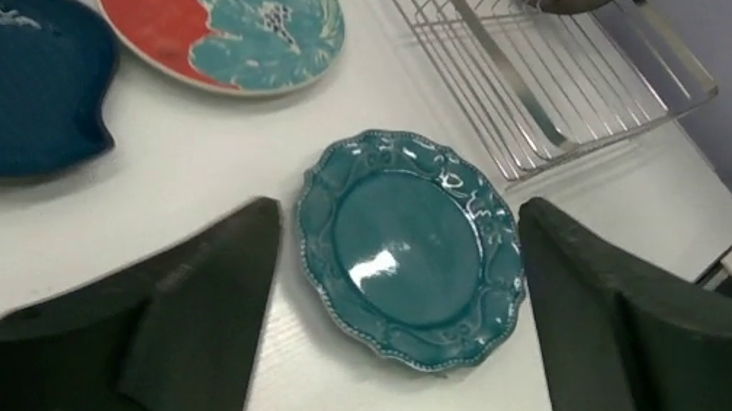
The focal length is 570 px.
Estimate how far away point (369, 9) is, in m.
0.608
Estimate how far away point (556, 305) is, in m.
0.110
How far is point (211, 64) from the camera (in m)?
0.455
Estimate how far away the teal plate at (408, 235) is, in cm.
47.0
